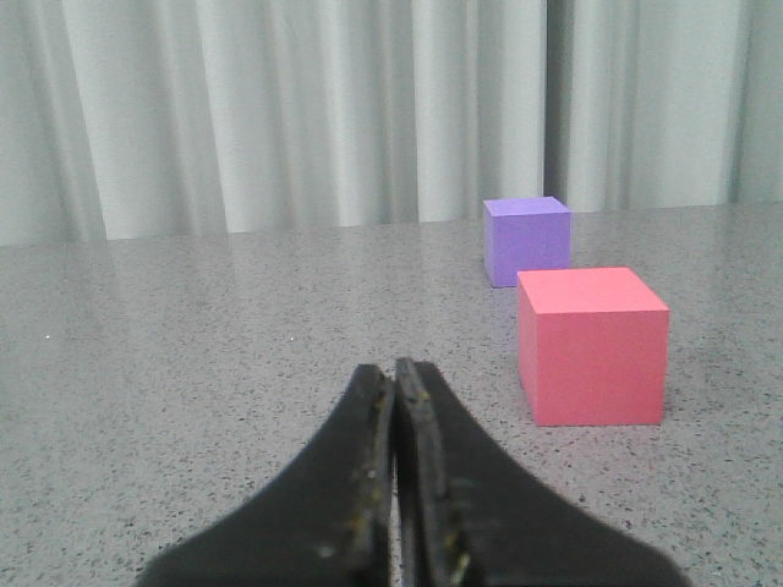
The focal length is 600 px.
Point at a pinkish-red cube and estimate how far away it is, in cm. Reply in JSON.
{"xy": [593, 324], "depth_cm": 27.7}
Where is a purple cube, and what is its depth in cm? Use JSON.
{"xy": [526, 229], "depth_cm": 47.0}
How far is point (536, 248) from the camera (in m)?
0.47
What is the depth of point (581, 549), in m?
0.06
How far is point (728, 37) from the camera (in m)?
0.65
